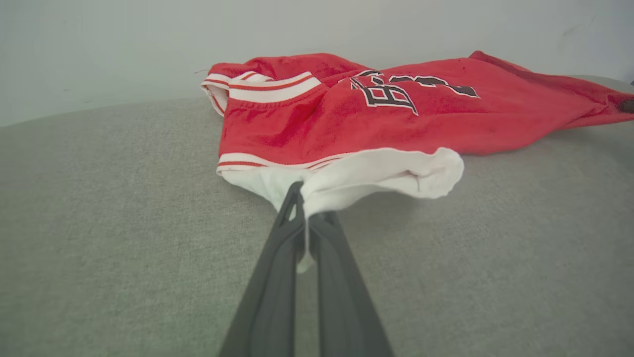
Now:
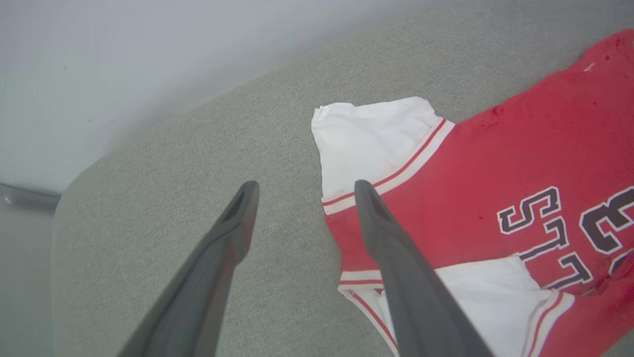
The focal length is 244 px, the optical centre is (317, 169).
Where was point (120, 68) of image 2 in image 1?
[125, 46]
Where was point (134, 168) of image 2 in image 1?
[70, 129]
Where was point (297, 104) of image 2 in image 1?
hidden
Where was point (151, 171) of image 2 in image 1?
[85, 136]
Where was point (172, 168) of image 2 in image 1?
[111, 138]
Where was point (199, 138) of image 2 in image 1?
[164, 118]
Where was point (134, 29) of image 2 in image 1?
[156, 12]
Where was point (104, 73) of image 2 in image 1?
[107, 46]
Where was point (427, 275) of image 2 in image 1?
on the gripper
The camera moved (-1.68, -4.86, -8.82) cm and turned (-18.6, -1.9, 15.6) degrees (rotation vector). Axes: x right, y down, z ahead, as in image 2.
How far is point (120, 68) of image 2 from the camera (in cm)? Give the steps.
Same point in image 1: (125, 46)
Lens distortion: too large to triangulate
Estimated depth ≈ 42.2 cm
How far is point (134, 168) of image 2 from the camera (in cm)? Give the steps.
Same point in image 1: (70, 129)
Lens distortion: too large to triangulate
Estimated depth ≈ 32.9 cm
